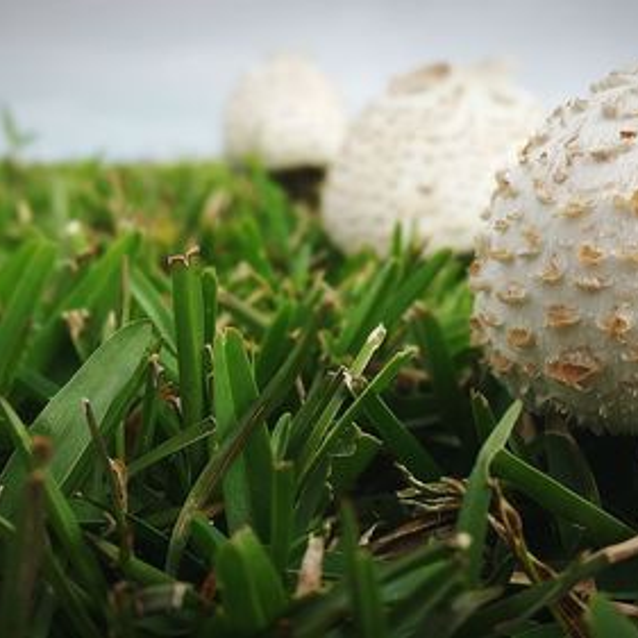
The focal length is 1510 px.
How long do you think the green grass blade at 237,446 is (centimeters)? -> 4.6
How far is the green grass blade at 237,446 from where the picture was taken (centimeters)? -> 23.7
